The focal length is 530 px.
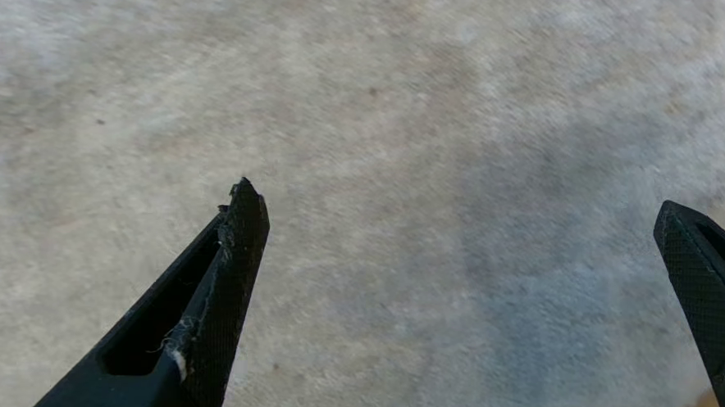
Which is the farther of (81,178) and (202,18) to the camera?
(81,178)

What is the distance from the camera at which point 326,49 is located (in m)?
0.311

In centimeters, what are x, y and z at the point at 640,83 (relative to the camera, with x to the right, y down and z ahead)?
(16.5, -7.2, 30.4)

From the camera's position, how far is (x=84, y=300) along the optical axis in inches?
14.57

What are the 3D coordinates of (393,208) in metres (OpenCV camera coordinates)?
(0.021, 0.003, 0.339)

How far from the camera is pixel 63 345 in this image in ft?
1.251

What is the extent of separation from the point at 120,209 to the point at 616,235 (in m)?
0.316

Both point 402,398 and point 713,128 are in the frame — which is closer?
point 713,128

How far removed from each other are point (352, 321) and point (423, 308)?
50 millimetres

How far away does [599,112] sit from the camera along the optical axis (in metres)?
0.311

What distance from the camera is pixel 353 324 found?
1.203 ft

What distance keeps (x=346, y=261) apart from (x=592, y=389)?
7.95 inches

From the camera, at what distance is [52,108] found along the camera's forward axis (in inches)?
12.98

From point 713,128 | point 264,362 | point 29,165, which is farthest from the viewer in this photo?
point 264,362

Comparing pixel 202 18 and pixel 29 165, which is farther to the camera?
pixel 29 165

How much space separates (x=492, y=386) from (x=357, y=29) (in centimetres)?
25.8

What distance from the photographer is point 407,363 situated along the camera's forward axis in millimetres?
374

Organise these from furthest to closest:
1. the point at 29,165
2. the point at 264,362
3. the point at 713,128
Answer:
the point at 264,362, the point at 29,165, the point at 713,128

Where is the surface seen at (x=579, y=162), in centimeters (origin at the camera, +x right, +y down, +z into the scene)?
(13.5, -2.6, 32.1)

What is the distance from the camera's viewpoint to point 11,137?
1.104 ft

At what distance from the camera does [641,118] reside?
1.017 ft

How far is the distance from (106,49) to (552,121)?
0.258 metres

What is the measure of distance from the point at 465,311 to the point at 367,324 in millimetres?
68
